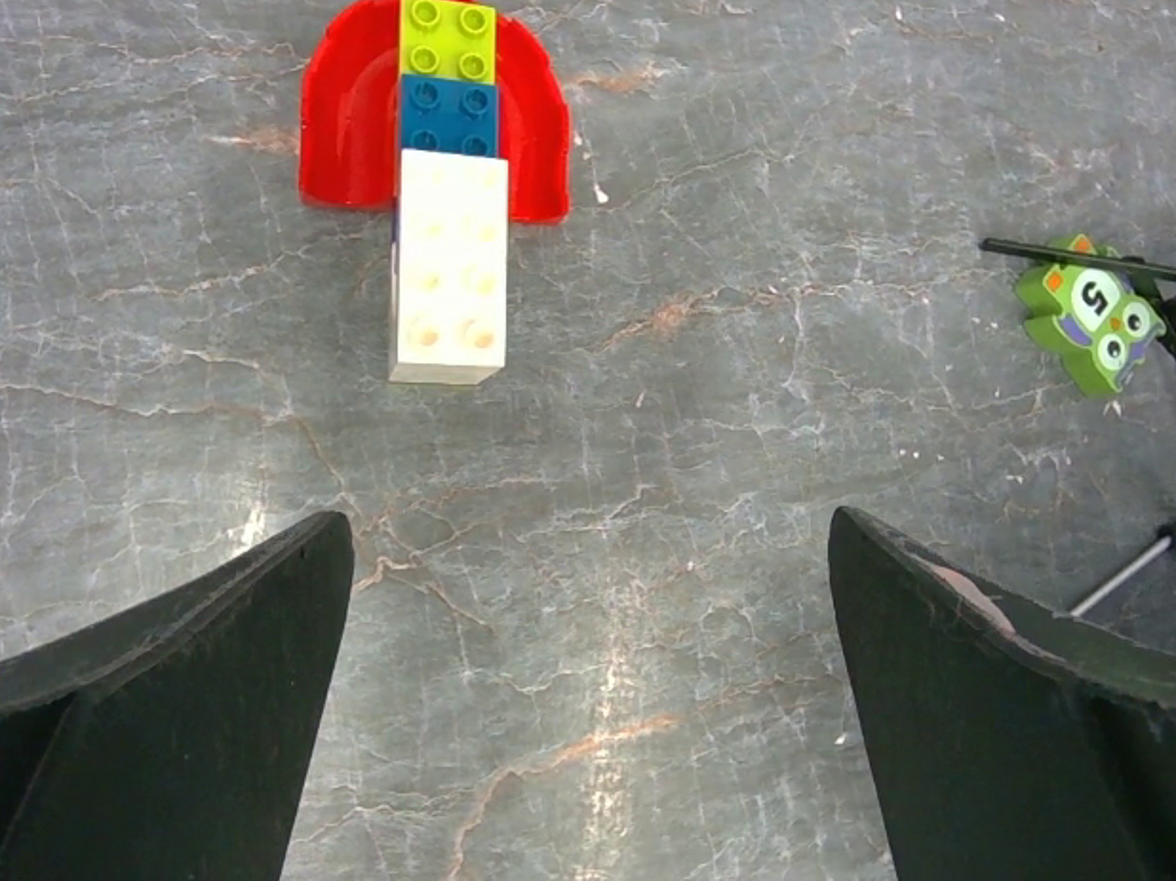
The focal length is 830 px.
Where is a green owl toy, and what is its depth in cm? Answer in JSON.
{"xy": [1097, 324], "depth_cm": 39.0}
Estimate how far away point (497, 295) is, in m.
0.247
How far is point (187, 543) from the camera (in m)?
0.289
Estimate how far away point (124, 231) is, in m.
0.287
